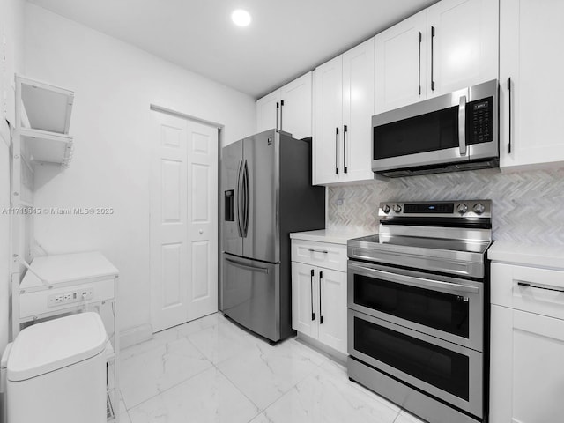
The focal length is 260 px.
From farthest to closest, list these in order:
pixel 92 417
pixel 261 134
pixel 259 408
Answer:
1. pixel 261 134
2. pixel 259 408
3. pixel 92 417

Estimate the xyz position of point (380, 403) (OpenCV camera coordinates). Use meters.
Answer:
(0.62, 1.21, 1.62)

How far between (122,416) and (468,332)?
2.01 metres

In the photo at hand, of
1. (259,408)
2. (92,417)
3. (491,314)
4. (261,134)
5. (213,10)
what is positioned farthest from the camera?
(261,134)

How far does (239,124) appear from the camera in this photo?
3145 mm

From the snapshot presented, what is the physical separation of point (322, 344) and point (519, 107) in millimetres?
2125

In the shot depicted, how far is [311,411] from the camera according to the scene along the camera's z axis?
155 centimetres

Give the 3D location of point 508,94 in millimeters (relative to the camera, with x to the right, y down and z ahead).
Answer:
(1309, -674, 1476)

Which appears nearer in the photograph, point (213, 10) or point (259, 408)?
point (259, 408)

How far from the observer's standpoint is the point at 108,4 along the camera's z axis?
1.84 m

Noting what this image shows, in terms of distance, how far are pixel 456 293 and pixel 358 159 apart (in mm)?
1254

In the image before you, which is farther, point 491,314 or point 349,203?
point 349,203

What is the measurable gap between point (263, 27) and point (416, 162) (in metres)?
1.60

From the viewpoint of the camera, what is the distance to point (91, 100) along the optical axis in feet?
6.91

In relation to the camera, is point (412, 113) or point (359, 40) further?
point (359, 40)

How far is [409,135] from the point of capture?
1.82 meters

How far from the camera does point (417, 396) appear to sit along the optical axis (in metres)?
1.50

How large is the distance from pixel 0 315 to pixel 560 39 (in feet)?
9.59

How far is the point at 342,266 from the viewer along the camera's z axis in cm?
199

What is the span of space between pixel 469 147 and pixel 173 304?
113 inches

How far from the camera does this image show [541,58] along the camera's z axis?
1.38 metres

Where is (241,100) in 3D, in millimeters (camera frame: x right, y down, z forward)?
(-498, -1385, 3178)

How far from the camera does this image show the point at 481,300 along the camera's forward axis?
1303 millimetres
